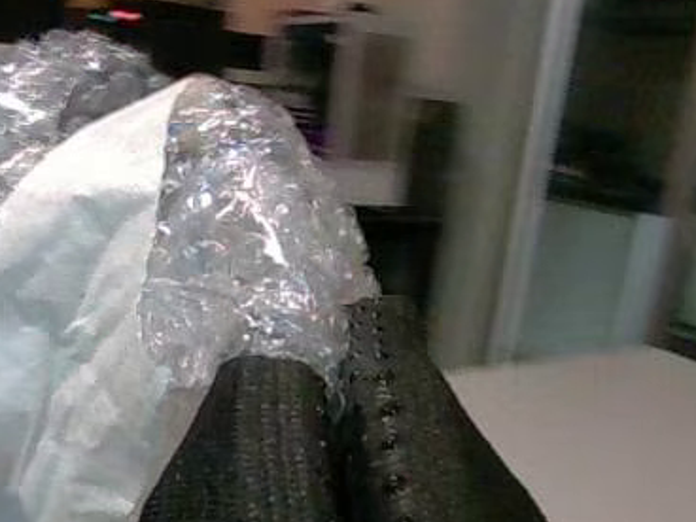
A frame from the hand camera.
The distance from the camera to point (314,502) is 63 mm.
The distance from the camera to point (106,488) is 101 mm.
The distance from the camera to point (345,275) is 101 mm.
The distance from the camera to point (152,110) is 118 mm.
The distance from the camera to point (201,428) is 72 mm.
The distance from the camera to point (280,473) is 64 mm.
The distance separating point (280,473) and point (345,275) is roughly 41 mm.
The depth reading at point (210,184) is 109 mm.
